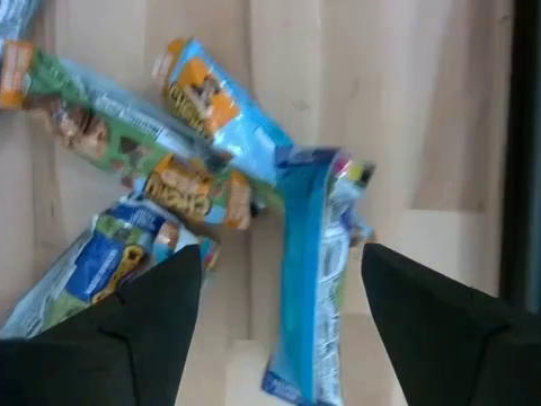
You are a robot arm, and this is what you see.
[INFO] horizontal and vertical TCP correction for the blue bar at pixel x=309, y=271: right by 1 cm, then down by 2 cm
